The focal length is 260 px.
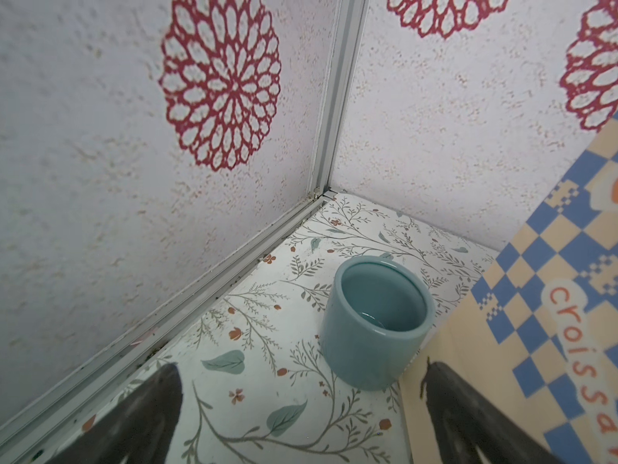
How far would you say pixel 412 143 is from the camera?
44.7 centimetres

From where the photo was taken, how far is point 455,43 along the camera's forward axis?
368mm

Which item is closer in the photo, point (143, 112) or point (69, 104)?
point (69, 104)

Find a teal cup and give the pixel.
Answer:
(377,321)

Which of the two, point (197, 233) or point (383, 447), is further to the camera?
point (197, 233)

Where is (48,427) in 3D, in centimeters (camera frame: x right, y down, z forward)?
(-18.4, 12.9, 18.1)

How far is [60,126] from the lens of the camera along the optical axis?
164mm

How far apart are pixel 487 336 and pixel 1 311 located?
30.4 cm

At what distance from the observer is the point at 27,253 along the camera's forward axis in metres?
0.17

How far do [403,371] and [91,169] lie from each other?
0.28 m

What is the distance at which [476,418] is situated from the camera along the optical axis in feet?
0.23

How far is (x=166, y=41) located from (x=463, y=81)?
390mm

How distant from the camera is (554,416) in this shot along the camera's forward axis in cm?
9.9

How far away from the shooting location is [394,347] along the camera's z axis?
174 millimetres

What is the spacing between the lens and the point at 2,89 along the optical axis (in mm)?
137

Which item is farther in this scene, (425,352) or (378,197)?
(378,197)

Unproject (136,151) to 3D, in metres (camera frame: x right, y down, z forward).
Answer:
(-0.142, -0.061, 0.210)

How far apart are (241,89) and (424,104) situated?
0.29 meters
